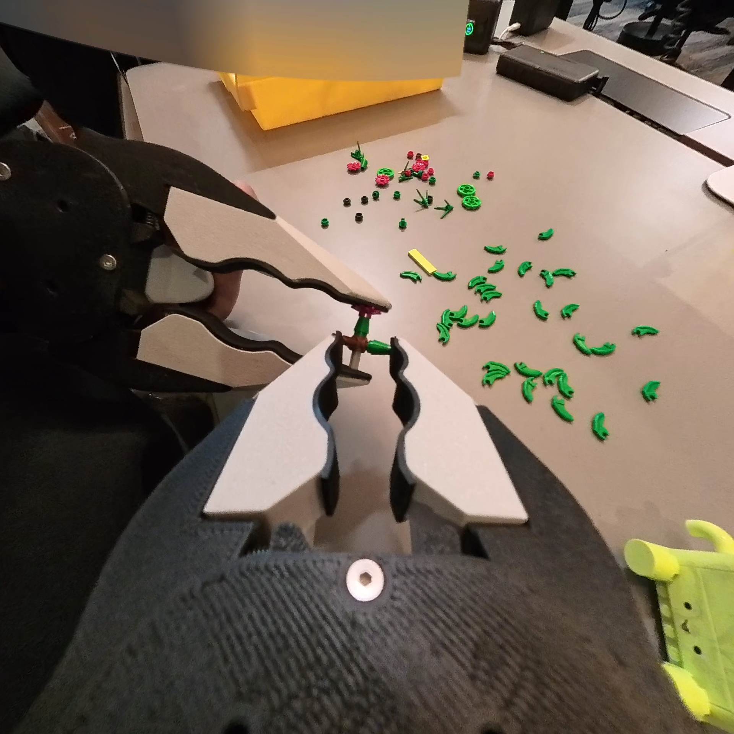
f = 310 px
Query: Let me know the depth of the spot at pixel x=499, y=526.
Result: 62 mm
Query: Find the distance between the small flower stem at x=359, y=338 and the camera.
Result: 149 mm
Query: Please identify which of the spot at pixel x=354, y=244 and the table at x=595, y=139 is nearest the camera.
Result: The spot at pixel x=354, y=244
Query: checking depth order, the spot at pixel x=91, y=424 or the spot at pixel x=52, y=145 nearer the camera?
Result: The spot at pixel x=52, y=145
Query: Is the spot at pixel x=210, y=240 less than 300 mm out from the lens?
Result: Yes
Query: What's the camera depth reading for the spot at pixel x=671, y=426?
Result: 203 mm
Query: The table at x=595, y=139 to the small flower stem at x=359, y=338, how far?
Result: 446 mm
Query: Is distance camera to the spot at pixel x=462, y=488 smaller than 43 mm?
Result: No
